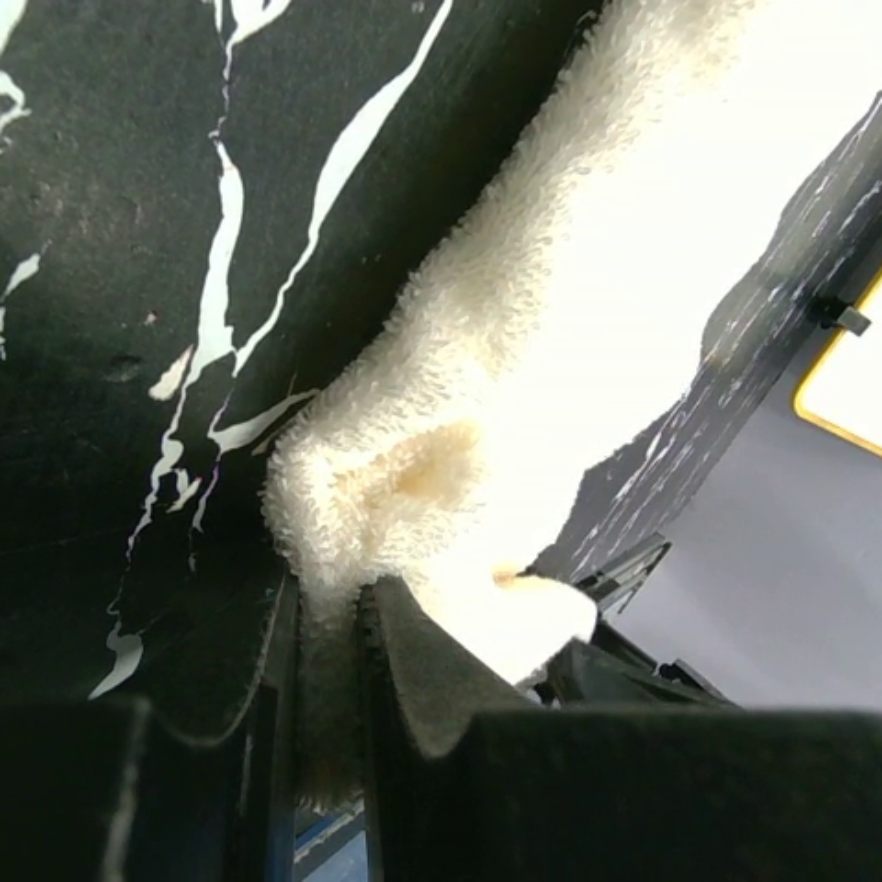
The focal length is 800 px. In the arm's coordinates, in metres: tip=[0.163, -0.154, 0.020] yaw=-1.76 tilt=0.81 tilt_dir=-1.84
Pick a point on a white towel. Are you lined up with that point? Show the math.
White towel: pixel (530, 359)
Spot straight below the gripper: (303, 526)
Offset right in the picture ≈ 0.028 m
Offset up in the picture ≈ 0.042 m
Picture right, in the arm's axes = (cos(yaw), sin(yaw)) = (cos(-1.76), sin(-1.76)) = (-0.188, -0.982)
Picture up, in the arm's axes = (-sin(yaw), cos(yaw)) = (0.982, -0.188)
Move = offset right × picture right + offset up × picture up = 0.028 × (-0.188, -0.982) + 0.042 × (0.982, -0.188) = (0.036, -0.035) m
Goal = tip + move = (0.163, -0.154) + (0.036, -0.035) = (0.199, -0.189) m
Length of the move = √(0.036² + (-0.035)²) = 0.050 m
Lined up (within 0.02 m)? 0.050 ≥ 0.02, so no
